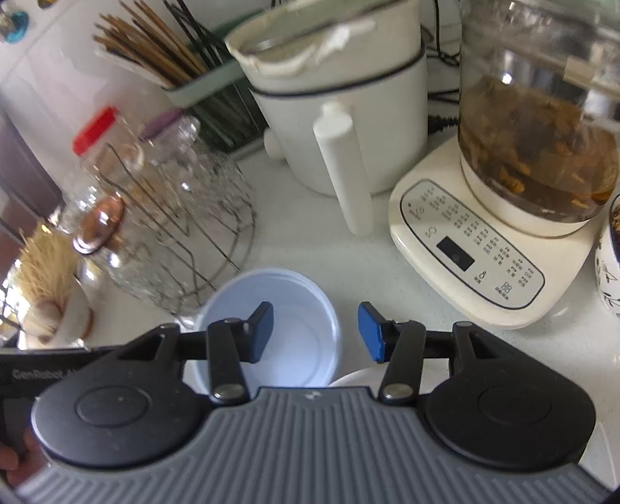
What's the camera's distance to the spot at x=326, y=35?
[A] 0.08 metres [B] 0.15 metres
[B]

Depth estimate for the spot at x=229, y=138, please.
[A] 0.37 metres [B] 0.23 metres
[A]

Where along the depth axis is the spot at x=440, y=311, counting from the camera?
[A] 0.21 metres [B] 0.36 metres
[A]

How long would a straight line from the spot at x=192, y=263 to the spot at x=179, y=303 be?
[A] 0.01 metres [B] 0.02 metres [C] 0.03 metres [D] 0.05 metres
[D]

